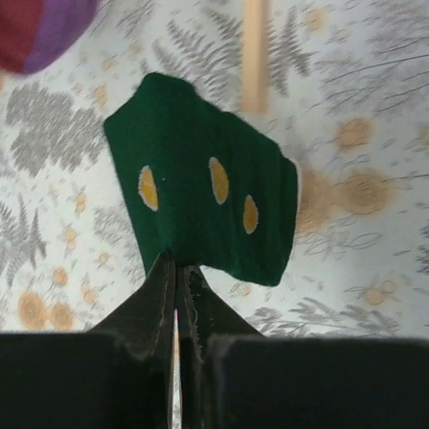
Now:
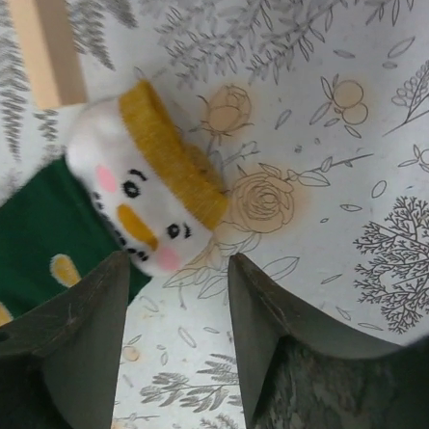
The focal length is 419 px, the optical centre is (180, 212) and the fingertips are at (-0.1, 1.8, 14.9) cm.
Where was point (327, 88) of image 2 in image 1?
[420, 129]
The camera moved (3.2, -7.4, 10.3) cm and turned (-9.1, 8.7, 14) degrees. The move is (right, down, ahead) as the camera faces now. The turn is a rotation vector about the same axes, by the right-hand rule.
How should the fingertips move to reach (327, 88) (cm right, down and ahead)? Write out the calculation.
In image 1: (420, 129)
Lens distortion: small
With the camera's turn undone = (420, 129) rotated by (9.1, -8.7, -14) degrees = (318, 17)
Shift in y = 17 - 88 = -71 px
Pixels from centre = 17 - 212 = -195 px
Depth = (focal length * move down - pixels from centre * move ahead) / shift = (419 * (-7.4) - (-195) * 10.3) / (-71) = (-3100.6 - (-2008.5)) / (-71) = -1092.1 / (-71) = 15.4 cm
Right of the camera = (x - centre x) * depth / focal length = (327 - 180) * 15.4 / 419 = 5.4 cm
Down from the camera = (y - centre y) * depth / focal length = (88 - 212) * 15.4 / 419 = -4.6 cm
From the fingertips = (right, down, depth) - fingertips = (5.4, -4.6, 15.4) - (-0.1, 1.8, 14.9) = (5.5, -6.4, 0.5) cm
Between the fingers? no
